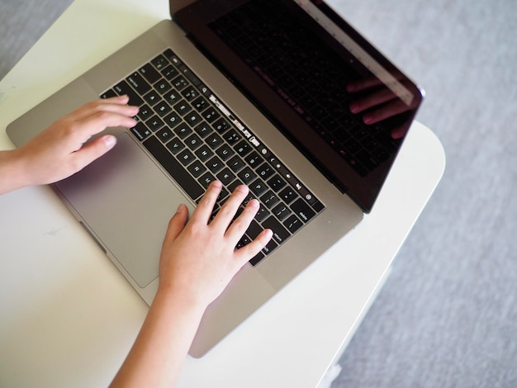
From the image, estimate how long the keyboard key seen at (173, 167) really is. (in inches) 3.5 inches
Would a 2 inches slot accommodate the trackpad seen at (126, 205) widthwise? No
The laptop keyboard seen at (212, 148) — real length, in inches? 10.6 inches
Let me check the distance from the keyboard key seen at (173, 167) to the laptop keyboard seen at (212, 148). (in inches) 2.0 inches
